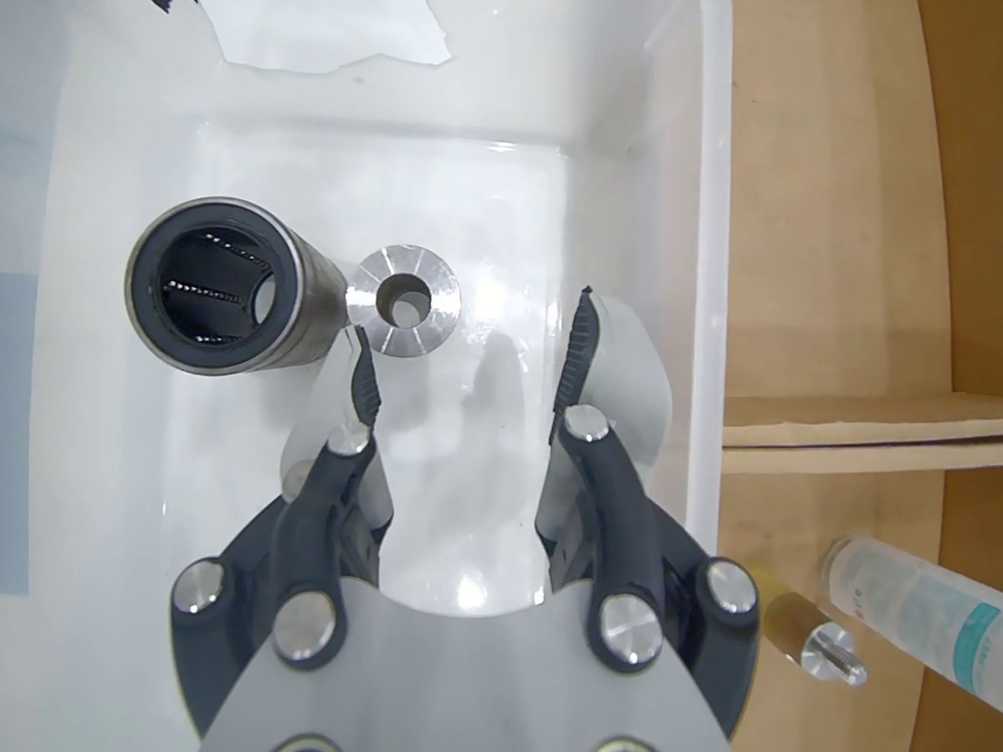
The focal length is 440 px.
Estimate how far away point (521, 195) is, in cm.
20.1
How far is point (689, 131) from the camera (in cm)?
11.4
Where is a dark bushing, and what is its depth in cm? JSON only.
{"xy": [225, 290], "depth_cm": 16.1}
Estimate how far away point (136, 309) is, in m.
0.12
